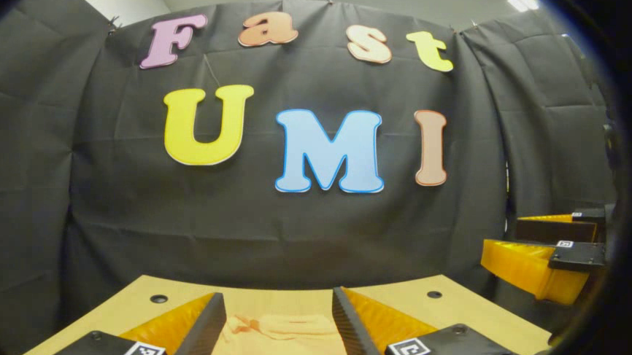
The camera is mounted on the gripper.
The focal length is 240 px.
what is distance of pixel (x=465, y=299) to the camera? About 60.8 centimetres.
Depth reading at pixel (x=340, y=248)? About 80.3 centimetres.
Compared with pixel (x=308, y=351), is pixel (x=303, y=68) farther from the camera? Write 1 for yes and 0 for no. 1
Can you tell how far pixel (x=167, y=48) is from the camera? About 78.9 centimetres.
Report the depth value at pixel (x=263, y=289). About 75.8 centimetres.
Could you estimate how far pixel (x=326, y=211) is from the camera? About 80.8 centimetres.
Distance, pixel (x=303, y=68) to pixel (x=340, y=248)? About 75.4 centimetres.
